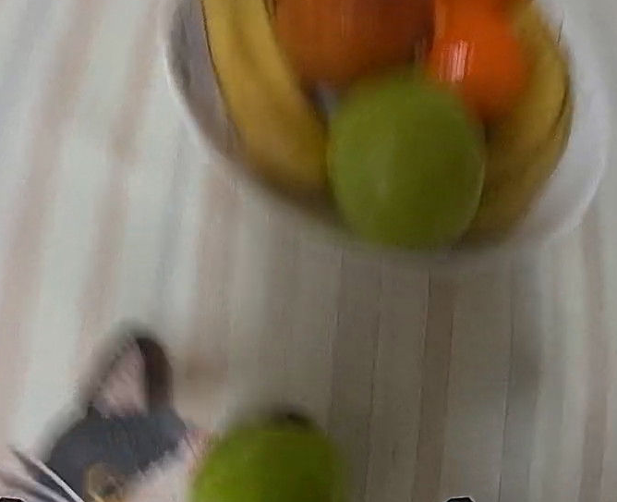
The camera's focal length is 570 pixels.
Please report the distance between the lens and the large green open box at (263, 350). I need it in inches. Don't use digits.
Not in this picture

Find the depth of the white bowl at (195, 89). I need it in inches. Don't use digits.
Eight inches

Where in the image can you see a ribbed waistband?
Ribbed waistband not visible

